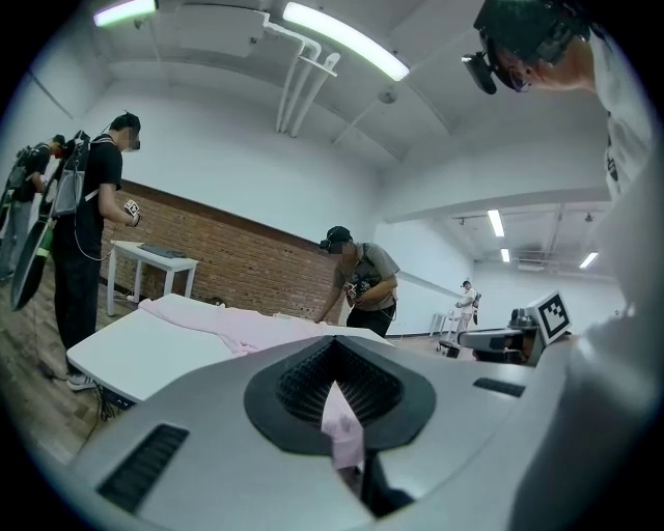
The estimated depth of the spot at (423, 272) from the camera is 10.9 ft.
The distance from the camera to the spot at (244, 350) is 1.3 ft.
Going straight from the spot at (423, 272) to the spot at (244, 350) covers 12.4 ft.
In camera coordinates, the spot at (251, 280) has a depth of 6.2 ft.
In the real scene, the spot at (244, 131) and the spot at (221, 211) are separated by 3.7 ft, point to point.
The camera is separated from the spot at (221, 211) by 5.4 ft.
